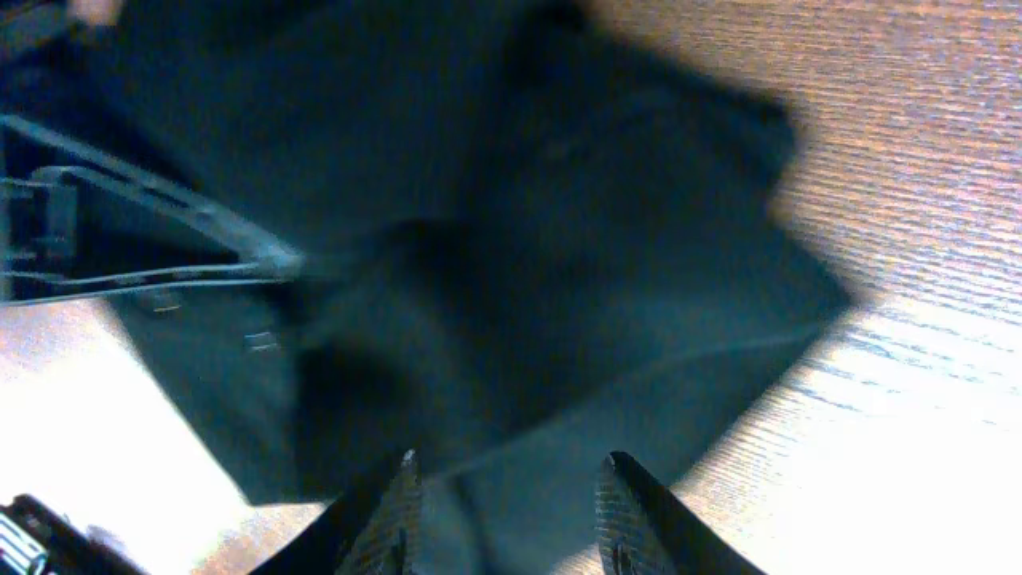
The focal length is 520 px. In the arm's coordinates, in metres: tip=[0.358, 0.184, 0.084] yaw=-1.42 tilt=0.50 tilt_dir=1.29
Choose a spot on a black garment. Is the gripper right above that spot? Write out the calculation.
Black garment: pixel (554, 302)
Going straight down, the gripper lands at: (626, 336)
Error right in the image ≈ -0.026 m
Error up in the image ≈ 0.009 m
Image right, in the arm's axes = (cos(yaw), sin(yaw)) = (cos(-1.42), sin(-1.42)) = (0.150, -0.989)
Image up, in the arm's axes = (-sin(yaw), cos(yaw)) = (0.989, 0.150)
Move = error right · image right + error up · image up = -0.026 · (0.150, -0.989) + 0.009 · (0.989, 0.150) = (0.005, 0.027) m
Goal = tip + move = (0.358, 0.184) + (0.005, 0.027) = (0.363, 0.211) m
Length of the move = √(0.005² + 0.027²) = 0.027 m
Lined up (within 0.02 m)? 0.027 ≥ 0.02, so no
